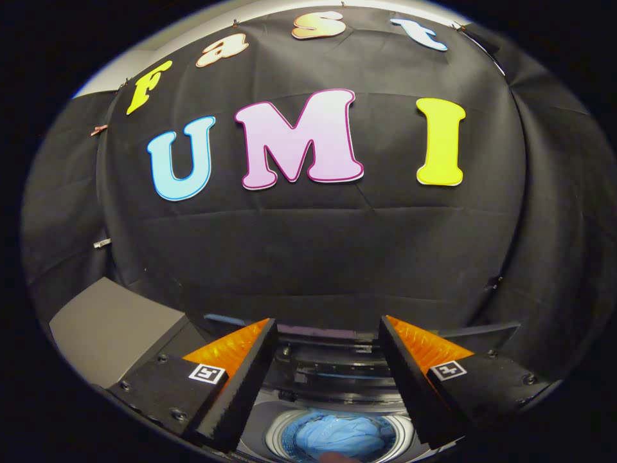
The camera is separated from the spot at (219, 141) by 23 inches.
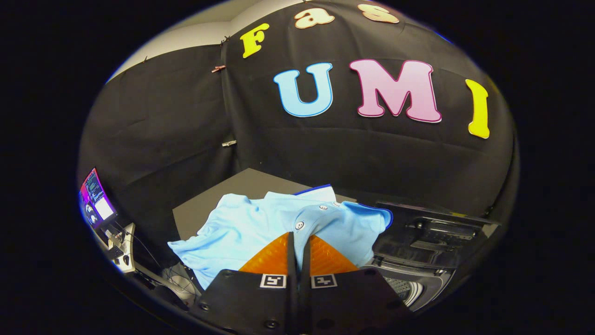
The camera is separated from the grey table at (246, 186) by 16 inches.
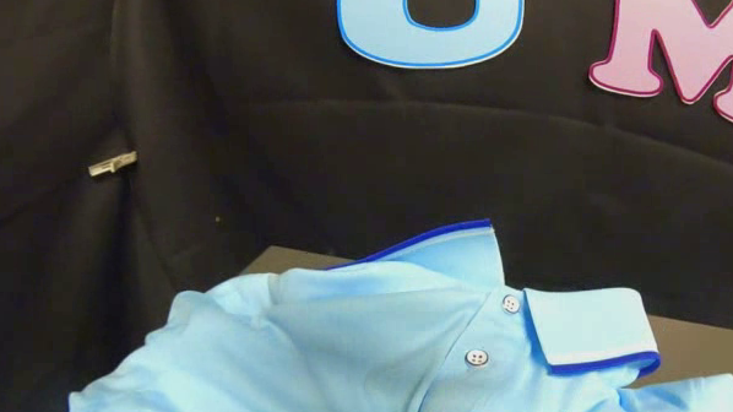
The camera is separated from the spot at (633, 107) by 21 inches.
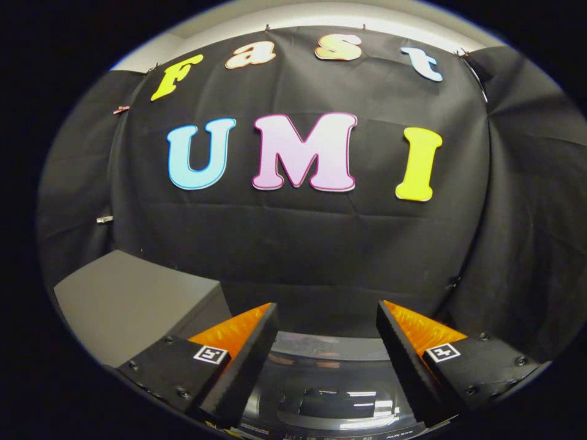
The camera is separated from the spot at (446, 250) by 25 inches.
